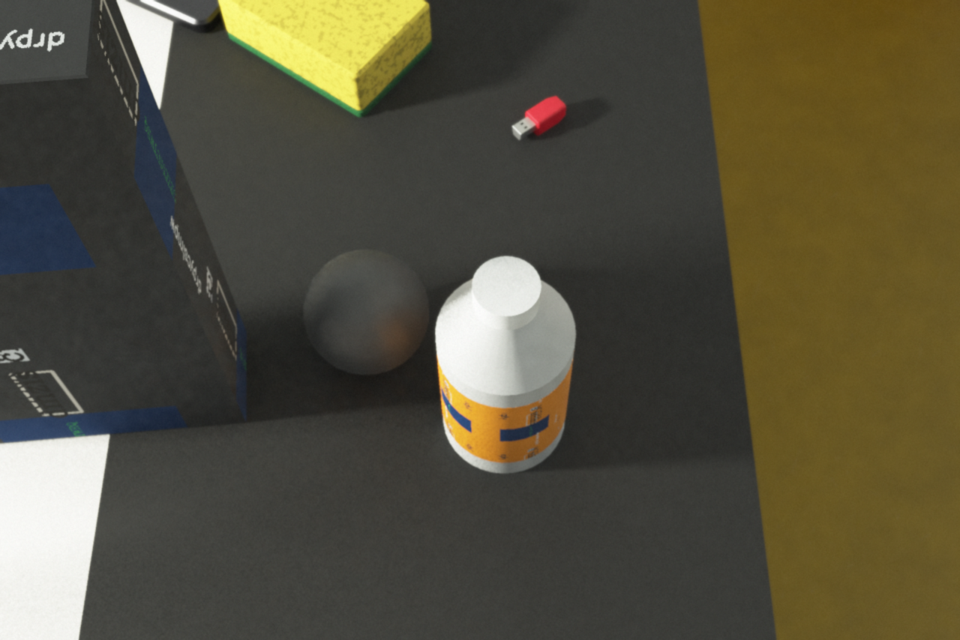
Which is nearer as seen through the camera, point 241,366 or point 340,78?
point 241,366

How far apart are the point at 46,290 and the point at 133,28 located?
0.326m

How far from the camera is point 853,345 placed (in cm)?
154.4

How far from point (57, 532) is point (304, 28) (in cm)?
32.5

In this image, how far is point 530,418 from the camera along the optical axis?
1.864 feet

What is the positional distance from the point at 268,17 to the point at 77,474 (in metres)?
0.295

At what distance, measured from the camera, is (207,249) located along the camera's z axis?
1.875 ft

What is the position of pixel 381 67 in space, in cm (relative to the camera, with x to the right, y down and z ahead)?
(-6.0, -15.3, 72.1)

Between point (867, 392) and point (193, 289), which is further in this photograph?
point (867, 392)

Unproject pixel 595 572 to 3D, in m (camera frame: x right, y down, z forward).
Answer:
(0.058, 0.127, 0.600)

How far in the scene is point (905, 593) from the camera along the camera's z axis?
4.560 feet

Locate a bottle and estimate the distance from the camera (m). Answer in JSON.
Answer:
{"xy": [505, 366], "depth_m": 0.533}

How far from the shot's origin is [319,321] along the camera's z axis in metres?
0.609

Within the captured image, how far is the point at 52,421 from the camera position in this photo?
61.8cm

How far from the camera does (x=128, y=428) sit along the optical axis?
0.633 meters

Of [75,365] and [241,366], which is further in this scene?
[241,366]

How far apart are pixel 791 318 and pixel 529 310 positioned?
1120mm

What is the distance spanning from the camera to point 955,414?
1497mm
